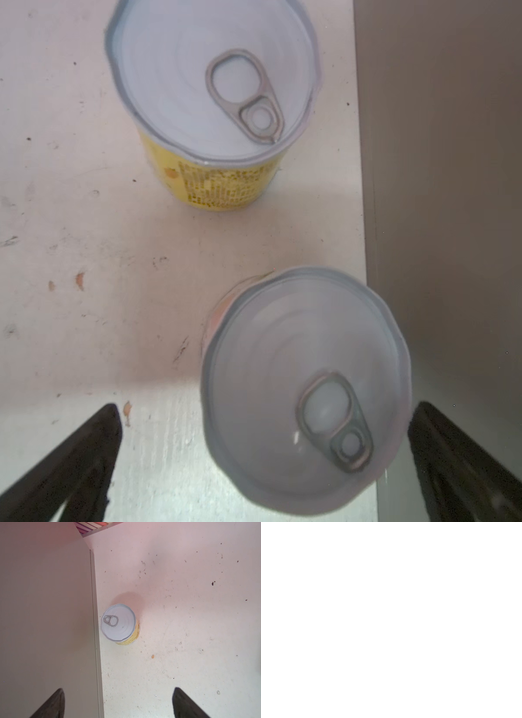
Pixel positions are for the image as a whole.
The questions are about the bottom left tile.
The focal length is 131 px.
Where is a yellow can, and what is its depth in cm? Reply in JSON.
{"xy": [119, 623], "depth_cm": 26.6}
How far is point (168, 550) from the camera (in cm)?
33.9
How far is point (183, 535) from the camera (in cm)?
33.6
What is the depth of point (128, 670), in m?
0.297
